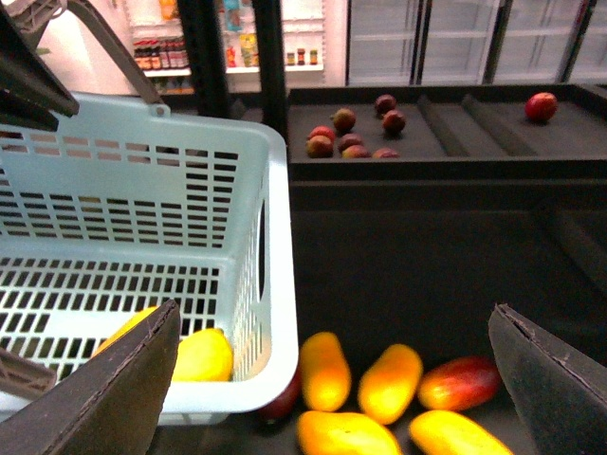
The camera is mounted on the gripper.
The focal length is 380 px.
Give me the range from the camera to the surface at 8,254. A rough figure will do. The surface at 8,254 lies at roughly 0.45 m from the camera.
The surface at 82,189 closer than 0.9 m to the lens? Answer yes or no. Yes
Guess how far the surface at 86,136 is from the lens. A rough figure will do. The camera is separated from the surface at 86,136 by 0.37 m.
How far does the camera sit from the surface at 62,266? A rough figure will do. The surface at 62,266 appears at a camera distance of 0.46 m.
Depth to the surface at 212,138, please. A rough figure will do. From the lens, the surface at 212,138 is about 0.39 m away.
